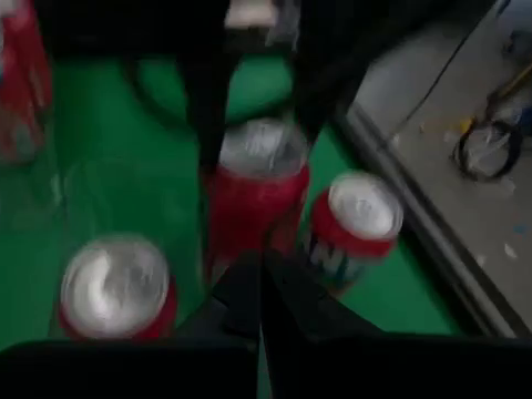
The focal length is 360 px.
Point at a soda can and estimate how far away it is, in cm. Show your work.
Pixel: (356, 214)
Endpoints: (310, 268), (388, 190)
Apparent size = sqrt((388 - 310)^2 + (268 - 190)^2) = 110 px
True size: about 8.3 cm
Depth = focal length * true size / apparent size = 360 * 8.3 / 110 = 27.2 cm
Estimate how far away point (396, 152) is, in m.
1.927
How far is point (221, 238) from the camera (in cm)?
21.7
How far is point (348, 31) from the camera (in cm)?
16.2
